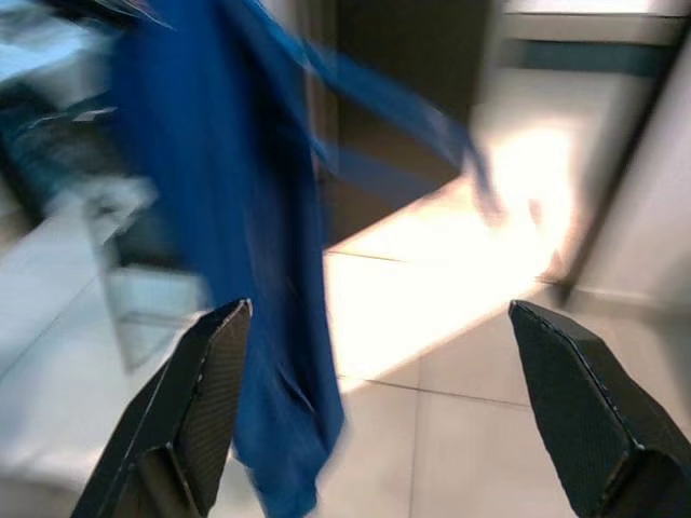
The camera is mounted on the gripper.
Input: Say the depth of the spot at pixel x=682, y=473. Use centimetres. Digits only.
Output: 6.5
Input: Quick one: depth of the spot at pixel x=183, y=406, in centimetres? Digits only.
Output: 7.2
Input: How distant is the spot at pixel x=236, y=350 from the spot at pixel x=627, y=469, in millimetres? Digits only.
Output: 77
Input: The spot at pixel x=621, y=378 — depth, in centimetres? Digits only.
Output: 7.8
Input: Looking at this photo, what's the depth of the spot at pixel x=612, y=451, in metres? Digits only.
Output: 0.070
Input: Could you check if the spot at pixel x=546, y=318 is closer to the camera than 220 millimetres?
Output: yes
